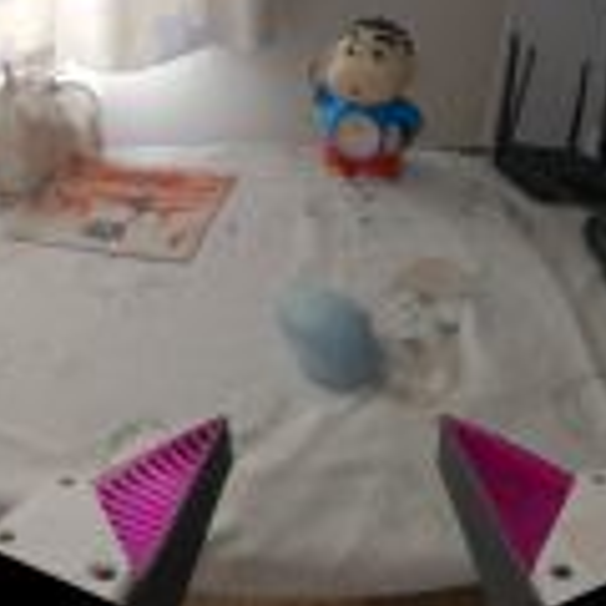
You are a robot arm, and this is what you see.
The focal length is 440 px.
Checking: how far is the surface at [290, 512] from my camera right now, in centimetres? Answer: That's 25 centimetres.
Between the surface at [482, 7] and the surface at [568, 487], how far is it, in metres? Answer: roughly 0.89 metres
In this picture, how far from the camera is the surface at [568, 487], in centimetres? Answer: Maybe 9 centimetres.
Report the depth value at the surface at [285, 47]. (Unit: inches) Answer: The camera is 30 inches from the surface at [285, 47].
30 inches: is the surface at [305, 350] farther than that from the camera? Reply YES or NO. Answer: NO
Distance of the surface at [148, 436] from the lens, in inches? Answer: 11 inches.
